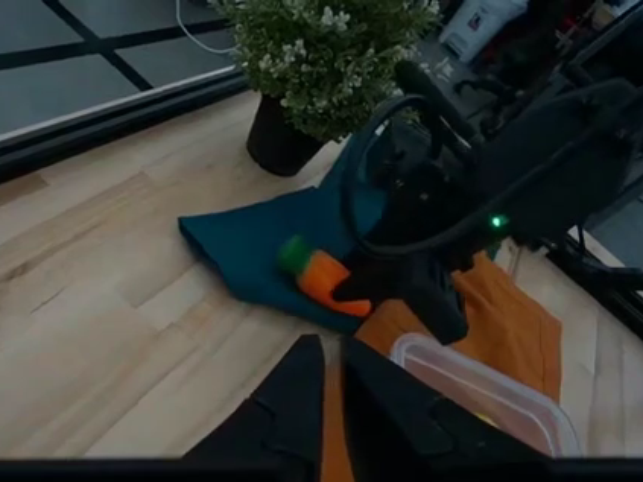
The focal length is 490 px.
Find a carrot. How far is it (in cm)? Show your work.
Location: (319, 272)
Endpoints: (286, 242), (360, 315)
Size in pixels = sqrt((360 - 286)**2 + (315 - 242)**2) = 104 px
Physical size ~ 8.6 cm
Depth = focal length * physical size / size in pixels = 490 * 8.6 / 104 = 40.5 cm
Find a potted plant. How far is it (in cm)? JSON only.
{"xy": [323, 47], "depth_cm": 37.7}
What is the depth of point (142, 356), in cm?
32.1
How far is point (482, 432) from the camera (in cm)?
6.5
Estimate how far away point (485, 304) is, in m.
0.50
